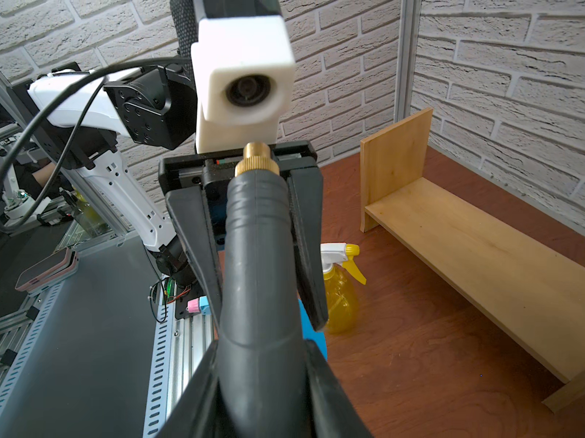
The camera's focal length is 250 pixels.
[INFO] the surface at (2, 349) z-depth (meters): 0.557
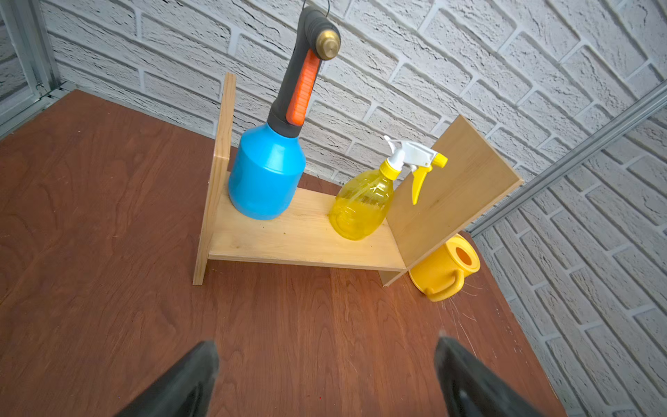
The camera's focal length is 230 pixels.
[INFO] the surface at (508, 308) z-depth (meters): 0.651
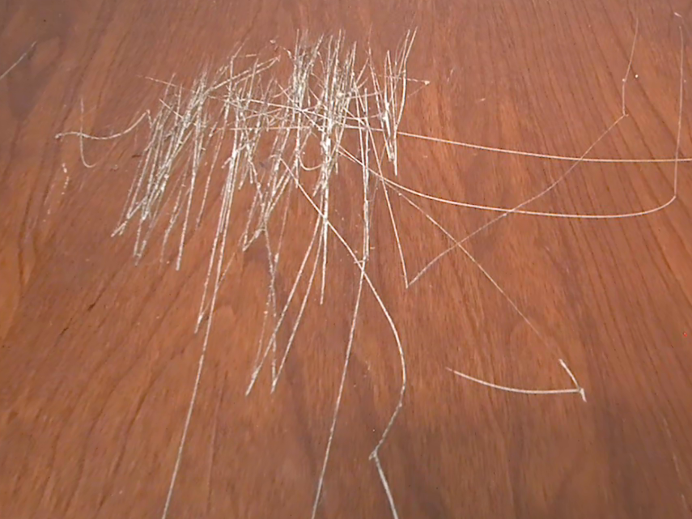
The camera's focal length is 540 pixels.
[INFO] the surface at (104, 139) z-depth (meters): 0.271
